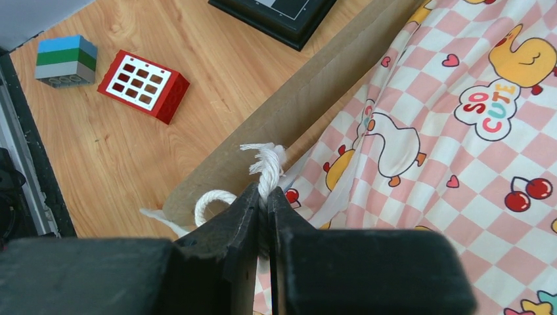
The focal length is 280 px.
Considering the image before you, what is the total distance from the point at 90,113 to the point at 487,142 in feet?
1.479

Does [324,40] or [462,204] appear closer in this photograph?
[462,204]

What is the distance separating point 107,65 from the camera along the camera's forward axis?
1.325 feet

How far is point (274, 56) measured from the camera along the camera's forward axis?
369mm

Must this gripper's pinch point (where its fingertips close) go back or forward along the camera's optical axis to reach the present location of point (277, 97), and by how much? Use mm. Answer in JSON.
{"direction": "forward", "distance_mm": 46}

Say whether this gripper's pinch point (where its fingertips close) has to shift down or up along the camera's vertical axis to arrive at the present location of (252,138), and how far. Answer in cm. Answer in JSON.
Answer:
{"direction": "up", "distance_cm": 3.0}

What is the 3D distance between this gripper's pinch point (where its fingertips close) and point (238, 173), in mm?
68

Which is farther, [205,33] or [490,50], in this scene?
[205,33]

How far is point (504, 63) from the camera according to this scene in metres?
0.185

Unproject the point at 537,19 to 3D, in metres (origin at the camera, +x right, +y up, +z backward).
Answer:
(0.166, 0.086, -0.178)

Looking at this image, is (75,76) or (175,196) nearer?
(175,196)

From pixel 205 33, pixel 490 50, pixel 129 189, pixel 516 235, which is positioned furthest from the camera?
pixel 205 33

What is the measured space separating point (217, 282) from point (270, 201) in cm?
6.7

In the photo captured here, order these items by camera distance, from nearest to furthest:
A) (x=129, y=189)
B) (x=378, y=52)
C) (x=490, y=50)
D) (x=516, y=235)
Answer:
(x=516, y=235) < (x=490, y=50) < (x=378, y=52) < (x=129, y=189)

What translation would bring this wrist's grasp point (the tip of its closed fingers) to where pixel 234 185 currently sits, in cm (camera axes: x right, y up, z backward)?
(-2.6, -0.5, -7.2)

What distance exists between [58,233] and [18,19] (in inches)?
14.01

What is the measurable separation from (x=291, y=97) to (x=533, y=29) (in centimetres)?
16.1

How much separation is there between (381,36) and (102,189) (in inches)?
14.48

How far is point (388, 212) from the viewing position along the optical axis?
7.48 inches

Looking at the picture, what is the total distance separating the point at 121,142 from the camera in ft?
1.231

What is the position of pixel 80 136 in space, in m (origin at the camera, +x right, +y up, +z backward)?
(-0.270, 0.027, -0.387)

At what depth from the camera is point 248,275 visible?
10.0cm

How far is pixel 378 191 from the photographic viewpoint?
0.197 meters

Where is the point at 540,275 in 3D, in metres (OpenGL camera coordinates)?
(0.136, -0.062, -0.144)

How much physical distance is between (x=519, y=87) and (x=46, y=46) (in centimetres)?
52.6

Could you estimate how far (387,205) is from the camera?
19.2 cm

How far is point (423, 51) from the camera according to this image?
188mm
